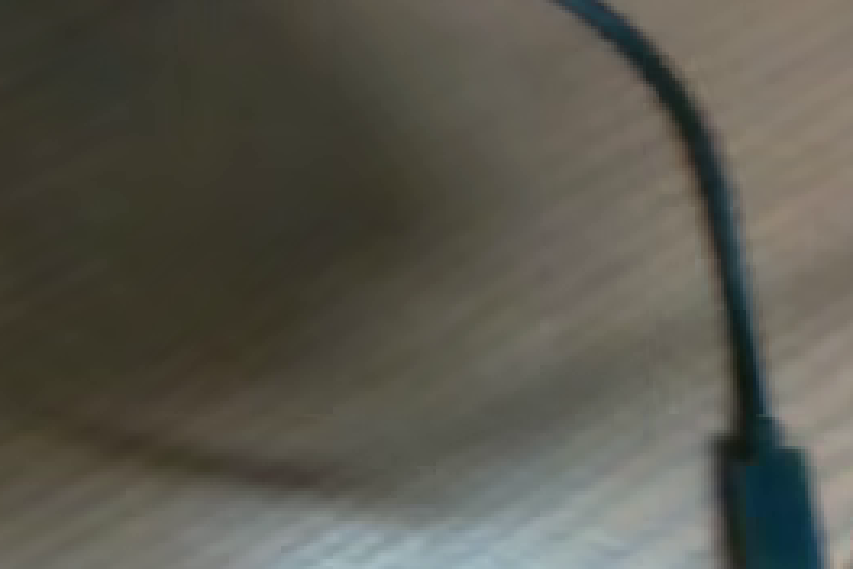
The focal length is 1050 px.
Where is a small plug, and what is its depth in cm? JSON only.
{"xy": [773, 518], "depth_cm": 19.3}
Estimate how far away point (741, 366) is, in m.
0.195
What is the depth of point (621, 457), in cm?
18.9
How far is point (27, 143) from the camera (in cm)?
16.3
